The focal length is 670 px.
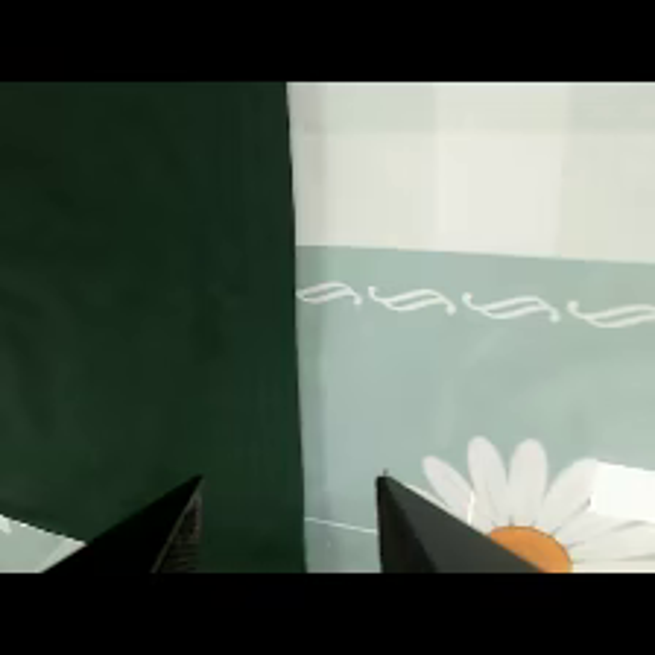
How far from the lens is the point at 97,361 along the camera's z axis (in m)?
0.338

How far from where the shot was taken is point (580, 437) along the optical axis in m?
0.267

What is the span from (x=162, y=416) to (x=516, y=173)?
203mm

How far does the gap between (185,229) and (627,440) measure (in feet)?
0.643

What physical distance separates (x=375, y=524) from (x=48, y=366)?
0.614ft

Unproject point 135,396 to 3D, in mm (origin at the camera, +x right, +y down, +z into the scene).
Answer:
(-76, 16, 341)

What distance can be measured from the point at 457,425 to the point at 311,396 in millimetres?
65

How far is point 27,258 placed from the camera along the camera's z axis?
0.320 meters

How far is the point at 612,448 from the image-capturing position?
0.869ft

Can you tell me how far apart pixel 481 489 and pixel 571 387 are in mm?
64

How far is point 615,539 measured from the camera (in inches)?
11.19

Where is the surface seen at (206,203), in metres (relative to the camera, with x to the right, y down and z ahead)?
(-0.032, -0.065, 0.273)

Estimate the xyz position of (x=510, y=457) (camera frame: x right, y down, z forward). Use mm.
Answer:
(95, 40, 283)

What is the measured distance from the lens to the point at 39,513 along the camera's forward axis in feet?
1.376

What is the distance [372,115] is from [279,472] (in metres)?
0.174

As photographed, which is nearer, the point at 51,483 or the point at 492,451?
the point at 492,451

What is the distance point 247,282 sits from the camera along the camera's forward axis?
0.284 m

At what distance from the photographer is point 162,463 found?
35.7cm

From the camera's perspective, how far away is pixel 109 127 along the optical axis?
271mm

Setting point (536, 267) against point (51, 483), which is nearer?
point (536, 267)
